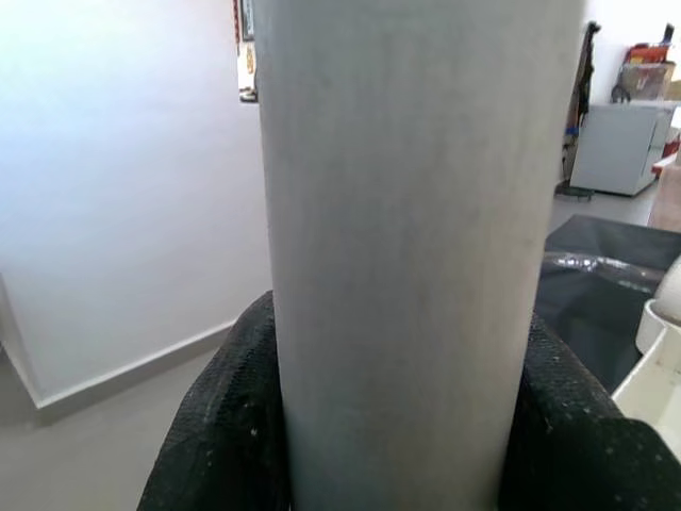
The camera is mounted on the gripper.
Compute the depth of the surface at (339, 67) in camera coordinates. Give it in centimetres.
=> ~5.3 cm
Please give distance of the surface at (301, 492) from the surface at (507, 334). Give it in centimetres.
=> ~3.9 cm
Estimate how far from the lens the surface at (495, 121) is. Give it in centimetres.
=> ~5.3 cm
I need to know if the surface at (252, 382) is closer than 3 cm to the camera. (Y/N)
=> N
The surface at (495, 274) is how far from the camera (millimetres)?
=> ~53 mm
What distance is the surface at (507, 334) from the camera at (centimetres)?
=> ~5.6 cm
